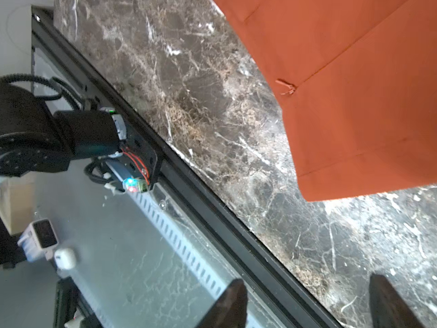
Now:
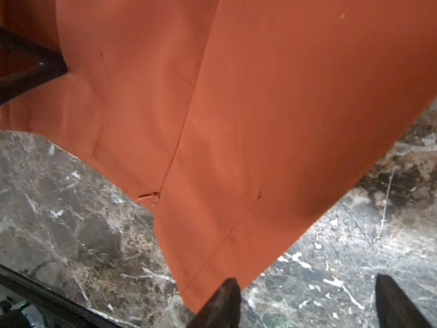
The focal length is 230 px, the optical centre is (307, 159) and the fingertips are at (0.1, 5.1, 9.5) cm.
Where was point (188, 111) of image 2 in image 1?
[368, 32]
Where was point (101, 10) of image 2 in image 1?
out of view
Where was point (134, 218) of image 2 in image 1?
[252, 94]
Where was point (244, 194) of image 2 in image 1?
[391, 131]
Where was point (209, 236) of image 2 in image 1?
[341, 146]
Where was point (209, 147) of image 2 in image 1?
[375, 75]
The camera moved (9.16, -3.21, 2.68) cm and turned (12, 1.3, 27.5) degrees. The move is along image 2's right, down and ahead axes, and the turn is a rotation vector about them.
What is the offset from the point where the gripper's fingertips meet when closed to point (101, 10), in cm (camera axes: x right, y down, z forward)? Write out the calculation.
Match in image 1: out of view, so can't triangulate
Estimated depth ≈ 16.7 cm
Right of the camera ≈ -15.0 cm
Down from the camera ≈ -10.1 cm
Offset = (right, down, depth) - fingertips = (-15.0, -10.1, 16.7) - (0.1, 5.1, 9.5) = (-15.1, -15.2, 7.2) cm
Would the fingertips close on that exact spot? no
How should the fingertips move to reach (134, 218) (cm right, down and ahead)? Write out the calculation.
Match in image 1: (252, 94)
Lens distortion: small
Without the rotation = (252, 94) rotated by (-12, -1.3, -27.5) degrees = (236, 175)
Parallax in x = 236 - 134 = 102 px
Pixels from centre = 236 - 307 = -71 px
Depth = (focal length · move right - pixels from centre · move ahead) / parallax = (230 · 9.16 - (-71) · 2.68) / 102 = (2106.8 - (-190.28)) / 102 = 2297.08 / 102 = 22.5 cm
Right of the camera ≈ -17.0 cm
Down from the camera ≈ 5.5 cm
Offset = (right, down, depth) - fingertips = (-17.0, 5.5, 22.5) - (0.1, 5.1, 9.5) = (-17.1, 0.4, 13.0) cm
Would the fingertips close on that exact spot? no
